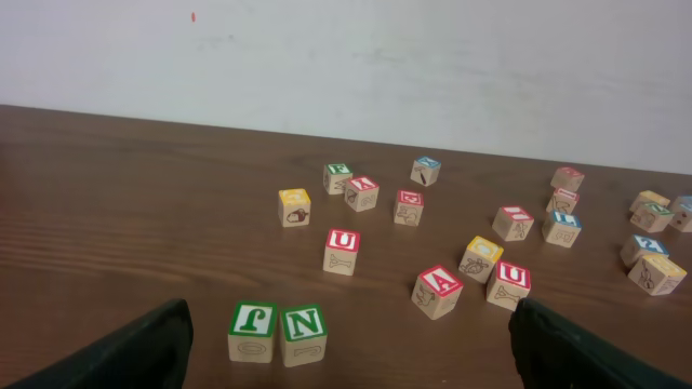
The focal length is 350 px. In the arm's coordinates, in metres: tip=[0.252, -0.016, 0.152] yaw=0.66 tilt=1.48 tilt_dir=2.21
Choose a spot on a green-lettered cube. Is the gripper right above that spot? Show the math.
Green-lettered cube: at (304, 325)
Going straight down, the gripper lands: below the image
Offset right in the image ≈ -0.012 m
Offset up in the image ≈ 0.102 m
Image right, in the arm's axes = (cos(yaw), sin(yaw)) = (cos(0.66), sin(0.66)) = (0.790, 0.613)
Image up, in the arm's axes = (-sin(yaw), cos(yaw)) = (-0.613, 0.790)
Move = offset right × image right + offset up × image up = -0.012 × (0.790, 0.613) + 0.102 × (-0.613, 0.790) = (-0.072, 0.073) m
Goal = tip + move = (0.252, -0.016) + (-0.072, 0.073) = (0.180, 0.057) m
Length of the move = √((-0.072)² + 0.073²) = 0.103 m
Lined up (within 0.02 m)? 0.103 ≥ 0.02, so no
